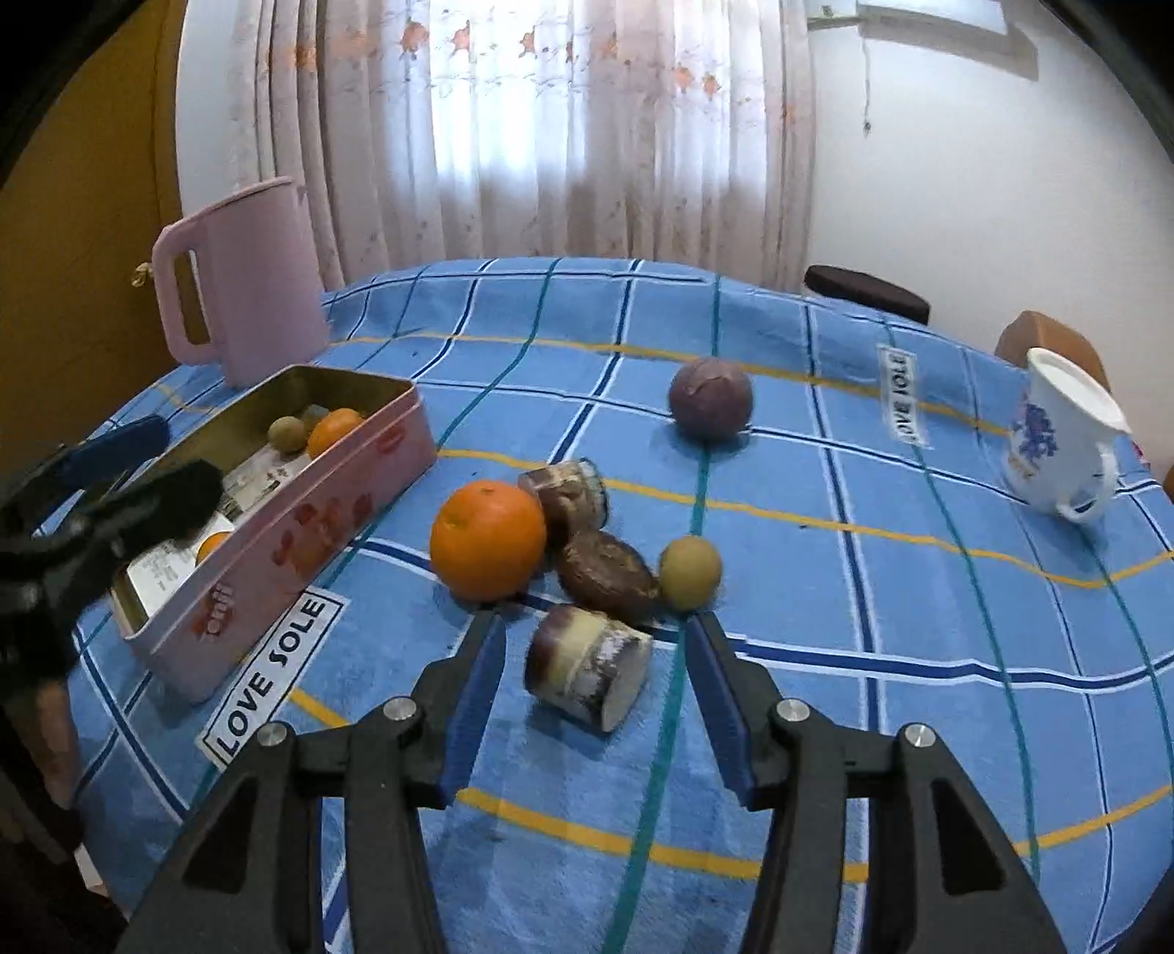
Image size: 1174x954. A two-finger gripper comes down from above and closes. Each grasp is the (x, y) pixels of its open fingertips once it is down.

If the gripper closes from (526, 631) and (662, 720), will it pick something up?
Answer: Yes

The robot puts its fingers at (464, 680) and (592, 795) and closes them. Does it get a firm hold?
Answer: No

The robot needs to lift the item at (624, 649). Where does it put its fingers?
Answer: [[514, 647], [667, 712]]

